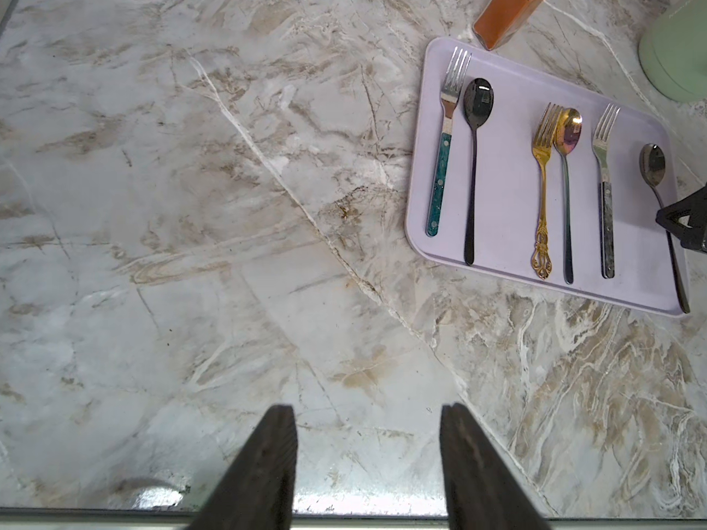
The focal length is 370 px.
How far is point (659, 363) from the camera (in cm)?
42.8
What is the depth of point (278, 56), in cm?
39.4
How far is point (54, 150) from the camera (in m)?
0.312
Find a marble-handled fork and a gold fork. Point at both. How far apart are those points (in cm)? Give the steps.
Marble-handled fork: at (453, 82), depth ~ 44.3 cm
Gold fork: at (545, 132), depth ~ 45.7 cm
Difference in the image plane ~ 12.8 cm
Depth difference = 45.7 - 44.3 = 1.4 cm
Straight-line distance = sqrt(difference in the image plane**2 + depth difference**2) = sqrt(12.8**2 + 1.4**2) = 12.9 cm
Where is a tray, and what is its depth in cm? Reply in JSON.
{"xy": [639, 287], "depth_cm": 44.7}
